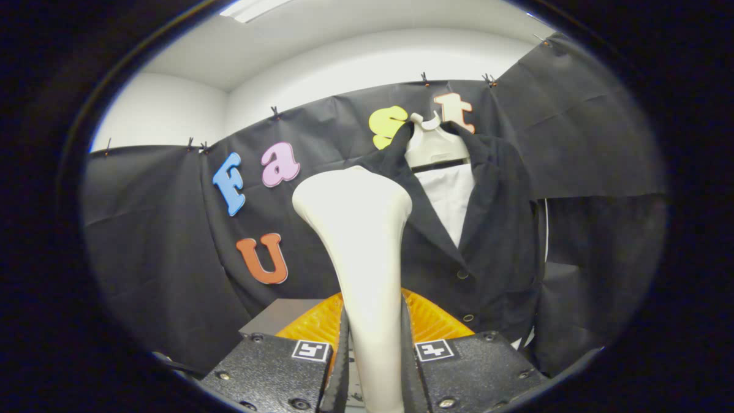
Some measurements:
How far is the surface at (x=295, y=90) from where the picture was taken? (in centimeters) Roughly 85.2 cm from the viewpoint.
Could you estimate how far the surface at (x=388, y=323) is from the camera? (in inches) Roughly 3.8 in from the viewpoint.
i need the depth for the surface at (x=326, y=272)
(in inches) Its depth is about 33.0 in.
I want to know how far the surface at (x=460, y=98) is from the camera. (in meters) Approximately 0.793 m.
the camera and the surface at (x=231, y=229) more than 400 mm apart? Yes.
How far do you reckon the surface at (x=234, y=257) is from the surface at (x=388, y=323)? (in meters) It comes to 1.079 m.
